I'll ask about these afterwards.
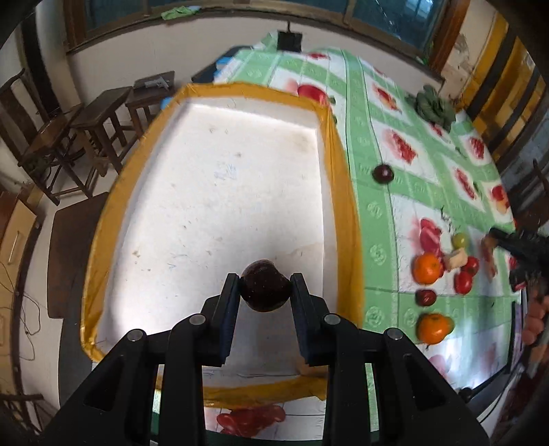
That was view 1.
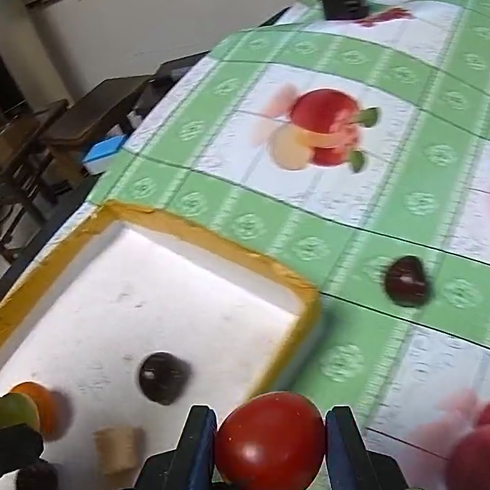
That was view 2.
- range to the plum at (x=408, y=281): 23 cm
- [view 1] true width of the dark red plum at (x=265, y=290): 3 cm
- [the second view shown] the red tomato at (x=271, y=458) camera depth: 11 cm
